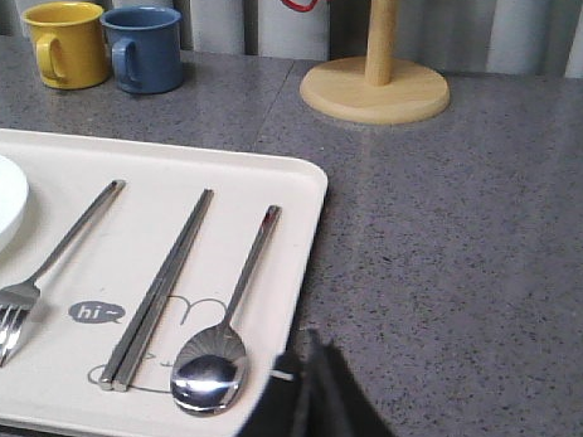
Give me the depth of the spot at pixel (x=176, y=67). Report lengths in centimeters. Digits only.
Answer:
62.5
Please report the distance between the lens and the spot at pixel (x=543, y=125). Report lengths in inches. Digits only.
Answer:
22.5
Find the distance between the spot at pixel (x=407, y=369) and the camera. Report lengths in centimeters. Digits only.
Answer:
32.4
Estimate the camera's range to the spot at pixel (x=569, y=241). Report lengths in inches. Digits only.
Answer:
16.6
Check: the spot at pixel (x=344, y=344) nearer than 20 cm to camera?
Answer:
No
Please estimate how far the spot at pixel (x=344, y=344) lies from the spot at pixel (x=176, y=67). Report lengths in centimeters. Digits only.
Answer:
38.8
